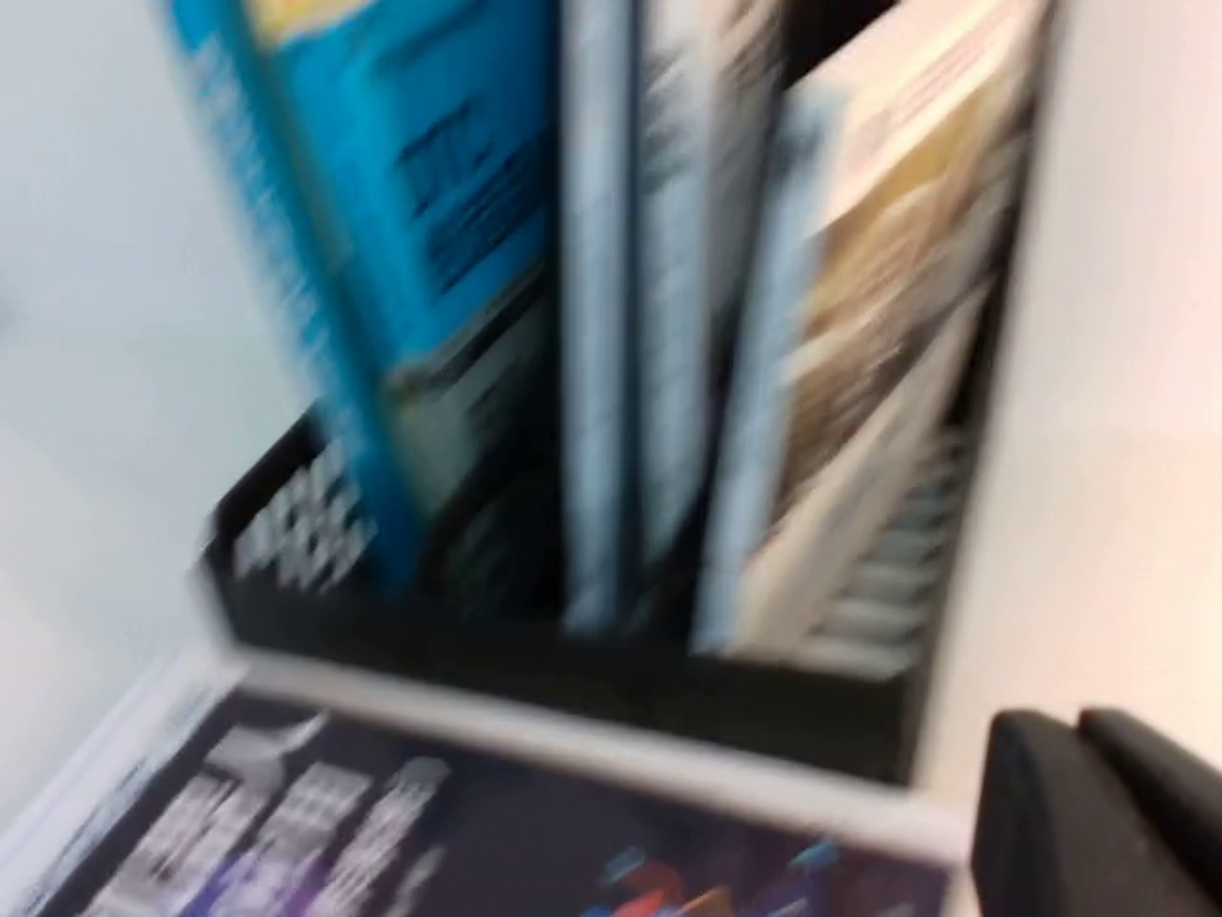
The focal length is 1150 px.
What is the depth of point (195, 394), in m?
0.674
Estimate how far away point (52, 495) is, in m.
0.607
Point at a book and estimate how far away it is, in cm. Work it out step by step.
Pixel: (239, 106)
Opposite edges: (275, 298), (341, 273)
Size in pixels = √((341 - 275)² + (298 - 273)²) = 71 px
Actual size ≈ 2.4 cm
Depth = focal length × actual size / size in pixels = 1150 × 2.4 / 71 = 38.9 cm
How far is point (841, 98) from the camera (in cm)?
26.3
